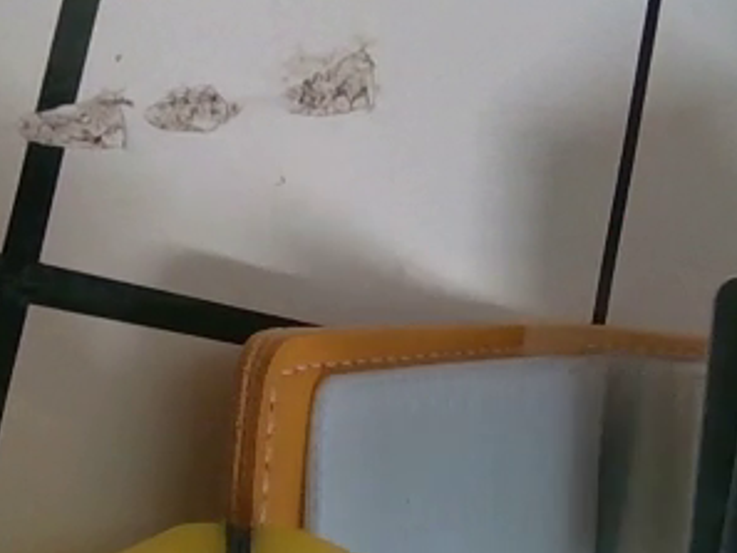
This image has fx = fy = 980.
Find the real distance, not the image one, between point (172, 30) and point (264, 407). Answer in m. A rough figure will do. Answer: It comes to 0.04 m.
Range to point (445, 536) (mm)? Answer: I'd estimate 117 mm.
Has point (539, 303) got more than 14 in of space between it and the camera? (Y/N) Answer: N
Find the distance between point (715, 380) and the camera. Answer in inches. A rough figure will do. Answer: Around 5 in.
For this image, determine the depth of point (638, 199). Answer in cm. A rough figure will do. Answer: Its depth is about 17 cm.
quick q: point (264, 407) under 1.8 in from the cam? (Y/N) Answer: N
